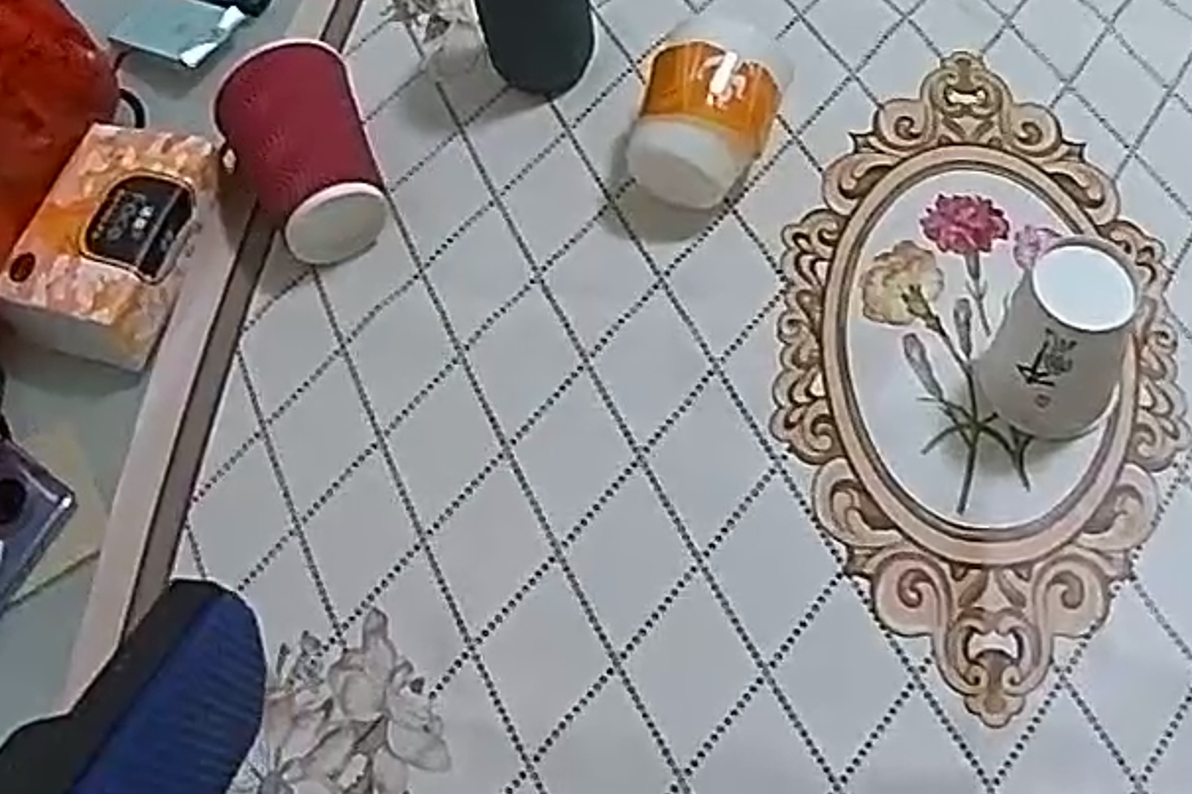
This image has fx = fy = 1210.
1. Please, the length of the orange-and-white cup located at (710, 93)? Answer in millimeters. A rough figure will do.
Best guess, 113 mm.
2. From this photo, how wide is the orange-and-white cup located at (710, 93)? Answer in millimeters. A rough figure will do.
Approximately 73 mm.
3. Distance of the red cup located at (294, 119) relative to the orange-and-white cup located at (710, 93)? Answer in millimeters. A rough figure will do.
Roughly 234 mm in a straight line.
